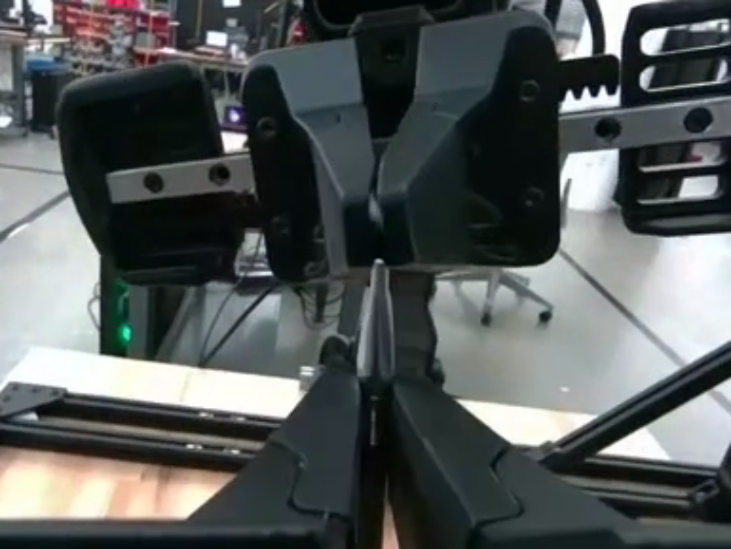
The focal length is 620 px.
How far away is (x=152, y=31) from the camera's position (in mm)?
5201

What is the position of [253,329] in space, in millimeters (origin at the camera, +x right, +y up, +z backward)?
(-454, -222, -2438)

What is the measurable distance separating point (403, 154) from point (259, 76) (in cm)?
6.2

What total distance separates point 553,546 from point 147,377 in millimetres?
703

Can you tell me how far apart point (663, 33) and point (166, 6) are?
572.7 cm

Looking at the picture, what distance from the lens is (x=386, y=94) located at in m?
0.166

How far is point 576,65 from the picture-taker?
16.1 cm

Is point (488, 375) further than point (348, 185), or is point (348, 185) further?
point (488, 375)

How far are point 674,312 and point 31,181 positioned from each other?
4.243 m

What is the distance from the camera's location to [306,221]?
0.523 ft

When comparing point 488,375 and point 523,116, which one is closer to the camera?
point 523,116

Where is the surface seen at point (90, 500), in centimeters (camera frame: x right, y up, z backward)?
(-23.8, -19.5, -50.4)

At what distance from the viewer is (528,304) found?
3479 mm

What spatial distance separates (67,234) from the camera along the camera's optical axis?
3.378 meters

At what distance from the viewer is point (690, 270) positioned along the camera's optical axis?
174.67 inches

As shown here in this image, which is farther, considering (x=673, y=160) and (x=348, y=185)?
(x=673, y=160)

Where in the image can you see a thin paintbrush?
[374, 321]

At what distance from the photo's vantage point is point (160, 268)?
0.185 metres
